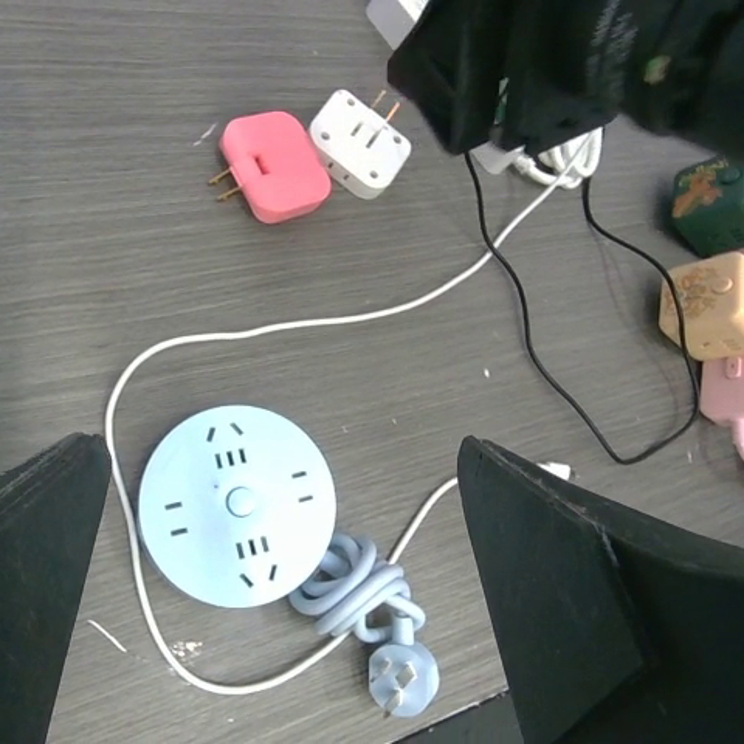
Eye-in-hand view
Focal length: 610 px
Reading this photo left to right like a line of text, which comes first, the plug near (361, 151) or the beige cube near (726, 295)?
[1] the beige cube
[2] the plug
2
Someone faces the lens and wants the beige cube near (726, 295). Starting from the plug, which way should they reach, their left or right?
[1] right
[2] left
2
